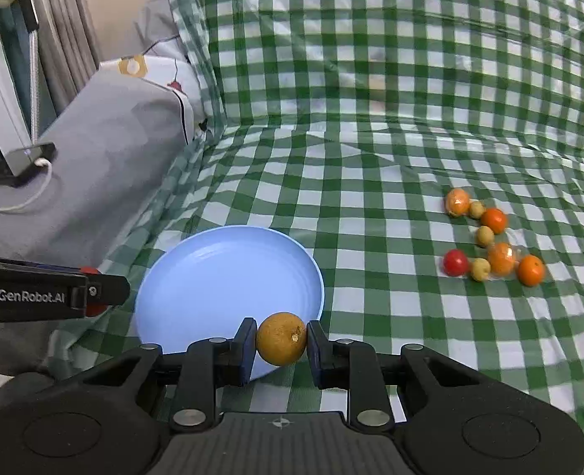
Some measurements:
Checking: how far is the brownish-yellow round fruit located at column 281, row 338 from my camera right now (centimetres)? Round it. 13 centimetres
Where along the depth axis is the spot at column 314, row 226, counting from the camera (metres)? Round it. 0.41 metres
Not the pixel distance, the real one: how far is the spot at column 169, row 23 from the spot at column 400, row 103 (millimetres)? 518 millimetres
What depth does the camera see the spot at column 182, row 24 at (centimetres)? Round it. 51 centimetres
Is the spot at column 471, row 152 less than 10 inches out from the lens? No
